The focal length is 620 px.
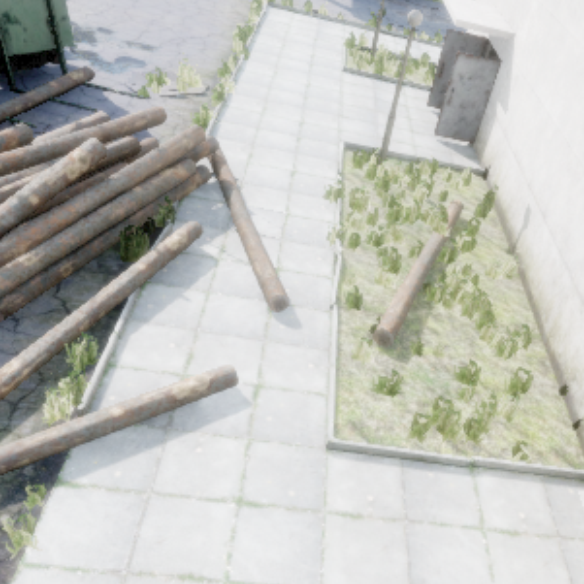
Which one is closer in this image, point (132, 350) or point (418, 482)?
point (418, 482)

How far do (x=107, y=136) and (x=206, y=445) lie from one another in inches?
283

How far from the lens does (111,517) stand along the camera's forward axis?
22.3ft

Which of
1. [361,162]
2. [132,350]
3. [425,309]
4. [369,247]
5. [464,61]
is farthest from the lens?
[464,61]

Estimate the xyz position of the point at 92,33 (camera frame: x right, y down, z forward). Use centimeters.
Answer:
(-540, -706, 1956)

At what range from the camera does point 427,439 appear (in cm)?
825

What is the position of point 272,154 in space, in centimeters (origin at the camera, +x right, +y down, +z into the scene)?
(-33, -307, 1504)

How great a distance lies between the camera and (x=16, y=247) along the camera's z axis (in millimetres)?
9388

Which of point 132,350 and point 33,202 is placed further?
point 33,202

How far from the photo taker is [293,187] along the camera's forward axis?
1386cm

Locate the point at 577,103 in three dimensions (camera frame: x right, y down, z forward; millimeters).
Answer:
(5149, -3330, 11044)

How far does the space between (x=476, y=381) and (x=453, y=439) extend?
4.28 feet

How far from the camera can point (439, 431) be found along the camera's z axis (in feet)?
27.4

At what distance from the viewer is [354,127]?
56.8ft

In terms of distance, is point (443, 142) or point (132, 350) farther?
point (443, 142)

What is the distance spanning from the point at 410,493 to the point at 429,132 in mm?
12856

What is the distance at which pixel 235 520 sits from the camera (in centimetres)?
689

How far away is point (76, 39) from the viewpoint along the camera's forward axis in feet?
62.1

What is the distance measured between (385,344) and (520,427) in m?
2.47

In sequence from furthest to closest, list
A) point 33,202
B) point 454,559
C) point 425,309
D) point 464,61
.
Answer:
point 464,61 → point 425,309 → point 33,202 → point 454,559

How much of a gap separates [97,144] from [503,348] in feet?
24.0

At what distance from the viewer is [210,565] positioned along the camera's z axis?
641 cm

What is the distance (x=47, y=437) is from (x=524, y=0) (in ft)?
47.3
